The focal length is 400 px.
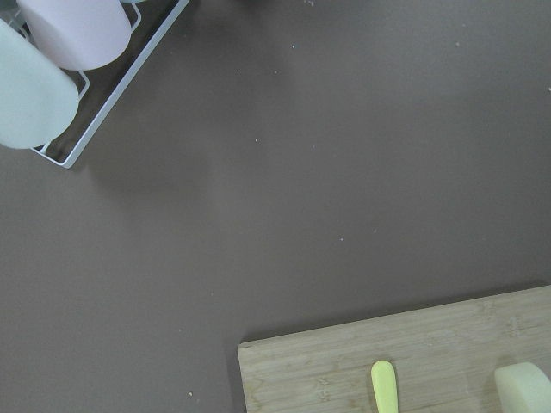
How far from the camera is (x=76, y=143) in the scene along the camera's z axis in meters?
0.397

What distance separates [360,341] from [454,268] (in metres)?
0.124

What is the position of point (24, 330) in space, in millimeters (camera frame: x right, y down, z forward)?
(-237, 115, 376)

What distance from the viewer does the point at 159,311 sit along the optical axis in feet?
1.266

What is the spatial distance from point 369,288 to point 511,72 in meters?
0.285

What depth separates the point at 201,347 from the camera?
1.259ft

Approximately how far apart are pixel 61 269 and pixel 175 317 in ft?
0.388

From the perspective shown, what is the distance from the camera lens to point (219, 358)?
383 mm

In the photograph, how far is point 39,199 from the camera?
392mm

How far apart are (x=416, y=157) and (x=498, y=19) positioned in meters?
0.189

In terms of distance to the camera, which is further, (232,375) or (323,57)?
(323,57)

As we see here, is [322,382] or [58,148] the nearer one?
[322,382]

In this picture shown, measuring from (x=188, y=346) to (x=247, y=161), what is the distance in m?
0.190

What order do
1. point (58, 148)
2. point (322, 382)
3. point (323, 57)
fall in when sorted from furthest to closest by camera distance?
point (323, 57) → point (58, 148) → point (322, 382)

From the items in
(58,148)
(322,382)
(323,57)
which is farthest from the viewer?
(323,57)

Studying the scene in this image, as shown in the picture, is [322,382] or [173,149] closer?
[322,382]

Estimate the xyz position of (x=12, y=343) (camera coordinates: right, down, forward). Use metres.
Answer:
(-0.247, 0.127, 0.374)

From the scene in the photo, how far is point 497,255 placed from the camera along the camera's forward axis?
1.354 ft

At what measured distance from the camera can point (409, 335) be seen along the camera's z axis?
1.248 feet

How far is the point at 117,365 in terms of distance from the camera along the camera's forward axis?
37.7 cm

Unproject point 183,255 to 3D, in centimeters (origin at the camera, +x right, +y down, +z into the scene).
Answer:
(-9.0, 4.5, 39.3)

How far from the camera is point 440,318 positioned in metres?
0.385

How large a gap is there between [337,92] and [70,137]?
0.276m
